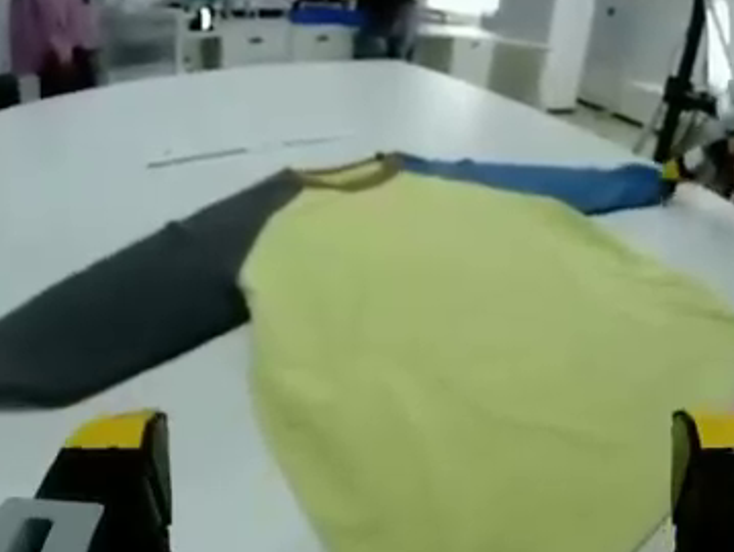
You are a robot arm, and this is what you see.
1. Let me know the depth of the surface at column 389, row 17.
about 2150mm
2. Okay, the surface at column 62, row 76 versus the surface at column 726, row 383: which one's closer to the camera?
the surface at column 726, row 383
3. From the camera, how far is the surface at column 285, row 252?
about 324mm
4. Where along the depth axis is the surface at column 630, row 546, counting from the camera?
about 145mm
